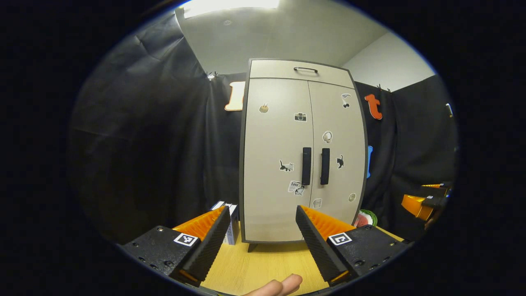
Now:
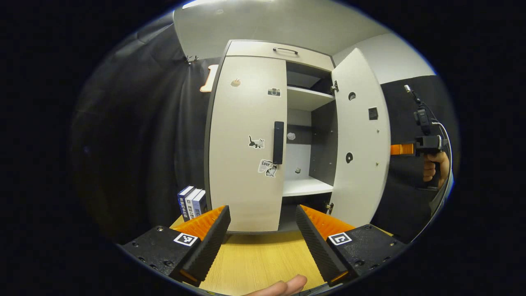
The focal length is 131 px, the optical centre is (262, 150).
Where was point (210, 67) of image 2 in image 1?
[232, 85]
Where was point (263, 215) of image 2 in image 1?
[290, 228]
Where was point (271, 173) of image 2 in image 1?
[299, 192]
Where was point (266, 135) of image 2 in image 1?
[295, 160]
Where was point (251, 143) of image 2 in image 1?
[282, 167]
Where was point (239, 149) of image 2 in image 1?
[271, 172]
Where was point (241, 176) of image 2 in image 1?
[272, 195]
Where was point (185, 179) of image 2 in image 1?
[215, 194]
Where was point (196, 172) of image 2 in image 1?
[225, 188]
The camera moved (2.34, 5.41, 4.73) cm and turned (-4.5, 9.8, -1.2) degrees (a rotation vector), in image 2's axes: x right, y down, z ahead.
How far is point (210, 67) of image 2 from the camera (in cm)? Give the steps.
In image 1: (232, 85)
Lens distortion: too large to triangulate
Depth by eye ≈ 78.4 cm
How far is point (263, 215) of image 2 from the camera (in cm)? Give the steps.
In image 1: (290, 228)
Lens distortion: too large to triangulate
Depth by eye ≈ 43.5 cm
